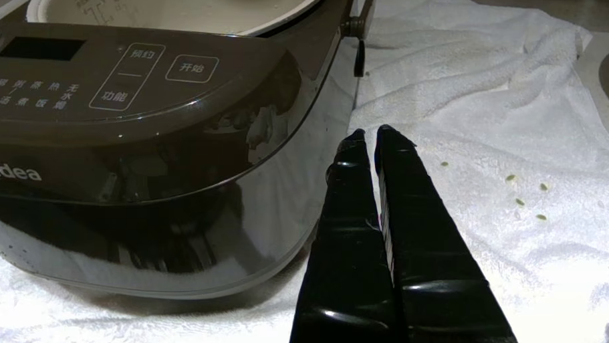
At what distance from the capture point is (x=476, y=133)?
44.6 cm

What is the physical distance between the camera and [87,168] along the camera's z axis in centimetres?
17.5

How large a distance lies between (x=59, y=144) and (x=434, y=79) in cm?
41.9

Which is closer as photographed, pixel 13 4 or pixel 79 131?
pixel 79 131

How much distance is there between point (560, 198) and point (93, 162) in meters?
0.38

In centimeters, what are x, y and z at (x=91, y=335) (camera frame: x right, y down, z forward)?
(-15.8, 12.2, 34.2)

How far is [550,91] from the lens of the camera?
484 mm

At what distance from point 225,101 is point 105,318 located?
26.1 cm

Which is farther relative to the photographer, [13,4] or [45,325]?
[13,4]

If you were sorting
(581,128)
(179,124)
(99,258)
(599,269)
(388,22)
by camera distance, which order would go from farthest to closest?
(388,22) > (581,128) > (599,269) > (99,258) > (179,124)

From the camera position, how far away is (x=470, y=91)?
48.9 cm

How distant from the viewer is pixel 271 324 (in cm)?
33.1

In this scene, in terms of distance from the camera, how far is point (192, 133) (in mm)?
167

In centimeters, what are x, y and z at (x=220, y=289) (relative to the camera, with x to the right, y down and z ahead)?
(-5.0, 7.1, 26.7)

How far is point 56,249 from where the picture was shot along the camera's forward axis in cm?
24.8

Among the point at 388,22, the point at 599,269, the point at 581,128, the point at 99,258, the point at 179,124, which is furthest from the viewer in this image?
the point at 388,22

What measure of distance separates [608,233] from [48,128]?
40.3cm

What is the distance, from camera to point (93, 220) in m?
0.21

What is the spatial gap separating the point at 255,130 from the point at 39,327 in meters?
0.28

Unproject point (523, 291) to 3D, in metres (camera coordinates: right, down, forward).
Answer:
(0.170, 0.093, 0.324)

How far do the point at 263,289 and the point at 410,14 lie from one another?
0.44 meters

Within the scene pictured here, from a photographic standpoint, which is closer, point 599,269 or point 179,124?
point 179,124

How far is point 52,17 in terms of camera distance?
1.193 ft
